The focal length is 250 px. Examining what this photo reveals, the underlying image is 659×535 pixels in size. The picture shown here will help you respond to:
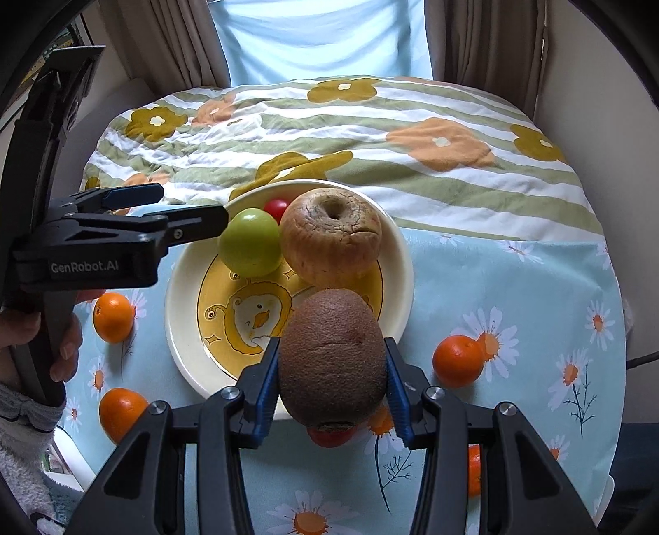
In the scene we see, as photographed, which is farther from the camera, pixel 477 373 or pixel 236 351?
pixel 236 351

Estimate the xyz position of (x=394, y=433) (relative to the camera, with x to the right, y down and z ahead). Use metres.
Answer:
(0.044, 0.105, 0.148)

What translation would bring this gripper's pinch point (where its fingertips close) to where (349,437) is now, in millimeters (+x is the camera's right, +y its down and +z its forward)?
(11, 61, 7)

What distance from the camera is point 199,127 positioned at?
82.0 centimetres

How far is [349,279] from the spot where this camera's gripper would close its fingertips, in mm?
52

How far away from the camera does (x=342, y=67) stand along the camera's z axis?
96.7 cm

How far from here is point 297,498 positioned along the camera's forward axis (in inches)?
5.21

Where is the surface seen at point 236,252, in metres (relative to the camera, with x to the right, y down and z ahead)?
(-0.067, -0.021, 0.171)

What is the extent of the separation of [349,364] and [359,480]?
0.12 metres

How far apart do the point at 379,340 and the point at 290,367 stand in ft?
0.13

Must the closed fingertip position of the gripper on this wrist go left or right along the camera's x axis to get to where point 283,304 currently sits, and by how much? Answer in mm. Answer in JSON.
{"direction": "left", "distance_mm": 38}

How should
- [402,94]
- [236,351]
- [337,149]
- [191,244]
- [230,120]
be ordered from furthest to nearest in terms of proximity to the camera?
1. [230,120]
2. [402,94]
3. [337,149]
4. [191,244]
5. [236,351]

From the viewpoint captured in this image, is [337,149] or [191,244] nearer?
[191,244]

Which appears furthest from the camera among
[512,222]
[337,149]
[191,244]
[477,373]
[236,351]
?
[337,149]

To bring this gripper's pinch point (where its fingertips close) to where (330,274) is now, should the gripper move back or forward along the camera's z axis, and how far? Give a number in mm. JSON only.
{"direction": "forward", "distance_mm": 26}

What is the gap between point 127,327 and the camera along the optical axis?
0.21 meters

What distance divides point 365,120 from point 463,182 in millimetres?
351

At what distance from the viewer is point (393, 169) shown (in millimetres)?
493

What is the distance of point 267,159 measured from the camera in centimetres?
61.2

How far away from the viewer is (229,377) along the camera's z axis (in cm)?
17.2

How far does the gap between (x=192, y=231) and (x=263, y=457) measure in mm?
162

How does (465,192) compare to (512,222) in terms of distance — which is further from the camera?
(465,192)

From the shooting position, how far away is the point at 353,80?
2.477ft

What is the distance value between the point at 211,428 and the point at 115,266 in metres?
0.08

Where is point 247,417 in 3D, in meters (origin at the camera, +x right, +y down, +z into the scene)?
(-0.027, 0.044, 0.070)

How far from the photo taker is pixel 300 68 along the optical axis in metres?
1.00

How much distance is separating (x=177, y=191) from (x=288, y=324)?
75.7 centimetres
